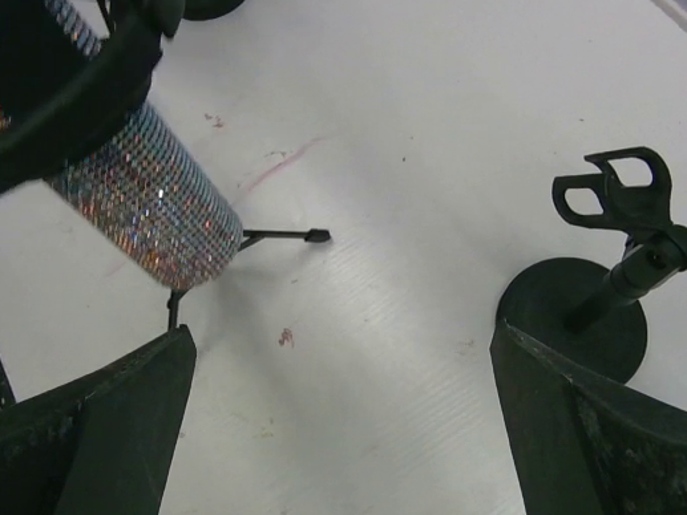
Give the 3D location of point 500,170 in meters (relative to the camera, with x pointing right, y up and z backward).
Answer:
(0.142, 0.078, -0.467)

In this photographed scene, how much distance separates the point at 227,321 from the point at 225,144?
17.9 cm

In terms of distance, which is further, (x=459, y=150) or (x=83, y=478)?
(x=459, y=150)

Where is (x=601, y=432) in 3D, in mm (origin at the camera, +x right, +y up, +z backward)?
(41, -28, -80)

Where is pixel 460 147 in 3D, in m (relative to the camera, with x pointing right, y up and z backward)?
(0.108, 0.101, -0.481)

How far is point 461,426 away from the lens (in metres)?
0.40

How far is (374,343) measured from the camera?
43.5 cm

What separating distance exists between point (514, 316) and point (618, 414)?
13.44 inches

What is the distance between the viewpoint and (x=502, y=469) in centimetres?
38.8

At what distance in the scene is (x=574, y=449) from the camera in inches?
3.54

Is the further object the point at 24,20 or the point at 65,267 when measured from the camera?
the point at 65,267

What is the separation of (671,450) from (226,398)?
41.3cm

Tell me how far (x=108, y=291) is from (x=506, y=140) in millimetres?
393

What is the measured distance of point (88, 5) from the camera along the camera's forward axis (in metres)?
0.61

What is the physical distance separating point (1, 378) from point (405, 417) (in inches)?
14.50

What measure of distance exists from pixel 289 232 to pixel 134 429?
0.37m

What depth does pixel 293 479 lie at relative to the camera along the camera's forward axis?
0.41m

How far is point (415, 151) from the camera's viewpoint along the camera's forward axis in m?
0.49

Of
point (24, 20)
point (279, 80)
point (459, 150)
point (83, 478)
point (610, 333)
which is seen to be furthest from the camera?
point (279, 80)

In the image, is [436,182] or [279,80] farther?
[279,80]

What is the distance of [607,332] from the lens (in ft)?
1.28

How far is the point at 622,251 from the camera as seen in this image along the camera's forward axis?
42.7 cm

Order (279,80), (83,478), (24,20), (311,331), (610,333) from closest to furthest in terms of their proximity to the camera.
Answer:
(83,478) → (24,20) → (610,333) → (311,331) → (279,80)
